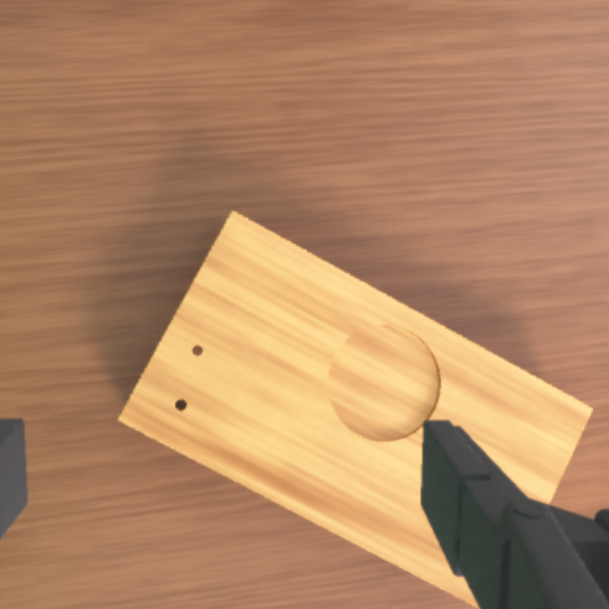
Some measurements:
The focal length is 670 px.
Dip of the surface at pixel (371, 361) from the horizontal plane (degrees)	0
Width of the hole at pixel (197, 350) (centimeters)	0.5
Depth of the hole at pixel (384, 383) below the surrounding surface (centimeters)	0.3
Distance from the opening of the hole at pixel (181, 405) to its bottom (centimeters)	0.7
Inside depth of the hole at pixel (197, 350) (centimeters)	0.4
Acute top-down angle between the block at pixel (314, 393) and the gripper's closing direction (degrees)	28
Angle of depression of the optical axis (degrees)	81
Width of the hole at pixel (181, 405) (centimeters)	0.5
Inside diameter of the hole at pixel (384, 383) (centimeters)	5.1
